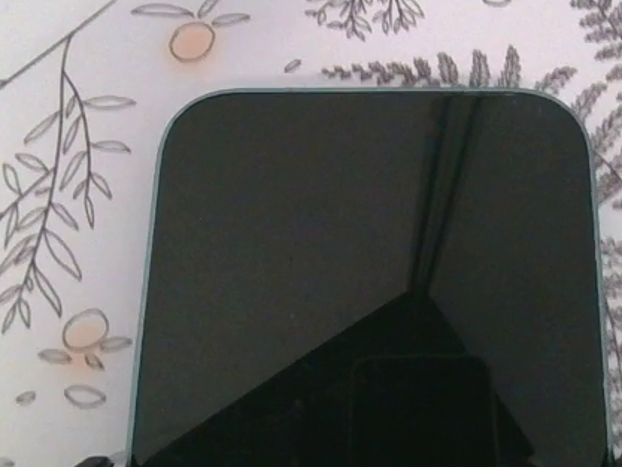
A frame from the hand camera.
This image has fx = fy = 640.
Which is closest to the camera between the spot at pixel (537, 369) and the spot at pixel (372, 79)?
=> the spot at pixel (537, 369)
how far apart the spot at pixel (583, 240) and the spot at pixel (372, 79)
Answer in mm.
=> 48 millimetres
Which is closest to the camera between the spot at pixel (583, 240) and the spot at pixel (58, 133)?
=> the spot at pixel (583, 240)
Estimate how far the spot at pixel (433, 84) lies from the spot at pixel (58, 133) in the physical scene. Answer in mm.
=> 69 millimetres
how far is the spot at pixel (588, 152) from the spot at pixel (300, 458) in real life
Answer in mm.
=> 66 millimetres
